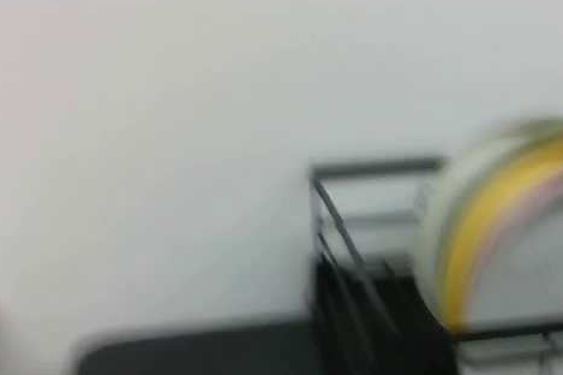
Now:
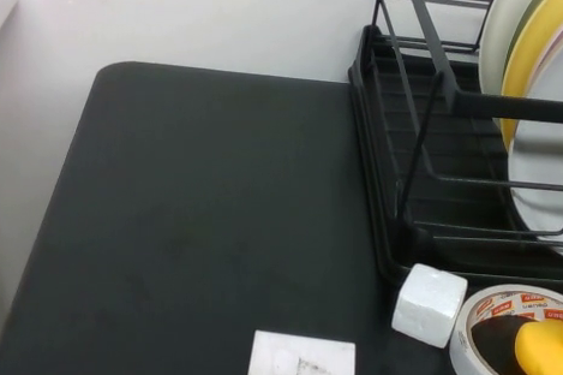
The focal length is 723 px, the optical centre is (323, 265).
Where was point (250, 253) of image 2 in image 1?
out of view
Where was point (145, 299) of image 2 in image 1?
out of view
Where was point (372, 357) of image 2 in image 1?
out of view
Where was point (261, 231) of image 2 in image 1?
out of view
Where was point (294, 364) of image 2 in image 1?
out of view
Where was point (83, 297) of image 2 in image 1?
out of view
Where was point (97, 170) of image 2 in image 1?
out of view
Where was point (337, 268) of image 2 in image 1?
out of view
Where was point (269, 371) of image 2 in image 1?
out of view
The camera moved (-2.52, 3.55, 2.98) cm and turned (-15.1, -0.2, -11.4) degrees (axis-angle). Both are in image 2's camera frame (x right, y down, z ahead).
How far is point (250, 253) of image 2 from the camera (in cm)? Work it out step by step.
Same point in image 1: out of view, so can't triangulate
Estimated depth: about 47.8 cm
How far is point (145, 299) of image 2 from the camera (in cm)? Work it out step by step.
Same point in image 1: out of view, so can't triangulate
Estimated depth: about 43.0 cm
